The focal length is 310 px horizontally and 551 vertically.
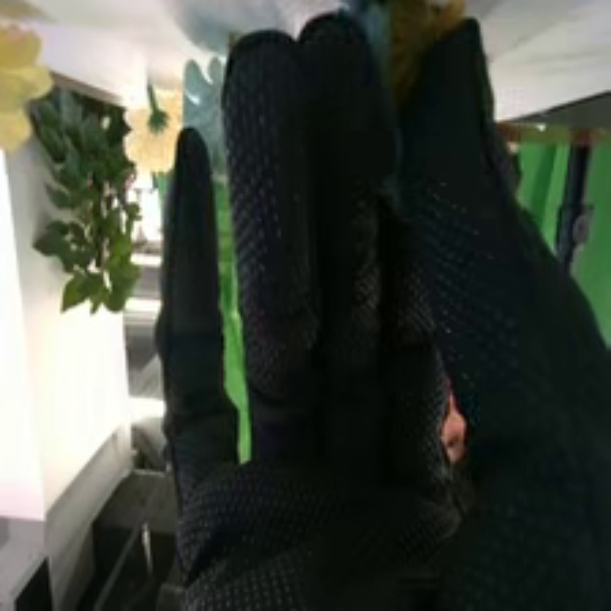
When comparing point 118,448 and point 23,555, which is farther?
point 118,448

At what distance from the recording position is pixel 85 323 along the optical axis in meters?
2.174

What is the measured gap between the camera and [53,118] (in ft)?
7.180

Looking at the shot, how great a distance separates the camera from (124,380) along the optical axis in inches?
98.79

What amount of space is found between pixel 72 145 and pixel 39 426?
1131mm

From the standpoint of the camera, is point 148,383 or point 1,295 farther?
point 148,383

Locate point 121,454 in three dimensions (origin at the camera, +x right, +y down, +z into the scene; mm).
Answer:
(-1510, 685, 2469)

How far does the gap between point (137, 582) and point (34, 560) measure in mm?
600

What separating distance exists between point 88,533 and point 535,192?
285.6cm

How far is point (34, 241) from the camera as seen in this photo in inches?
72.76

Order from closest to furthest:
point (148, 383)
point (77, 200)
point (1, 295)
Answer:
point (1, 295) < point (77, 200) < point (148, 383)

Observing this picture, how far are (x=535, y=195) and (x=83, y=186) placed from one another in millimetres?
2633

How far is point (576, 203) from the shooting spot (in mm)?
379

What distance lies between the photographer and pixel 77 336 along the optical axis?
6.922ft

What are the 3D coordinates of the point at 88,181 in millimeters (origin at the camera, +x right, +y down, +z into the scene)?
(-1546, -483, 2148)

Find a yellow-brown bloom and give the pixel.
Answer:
(418, 39)

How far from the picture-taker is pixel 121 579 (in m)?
2.094

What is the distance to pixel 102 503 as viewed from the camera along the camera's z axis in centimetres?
227.0
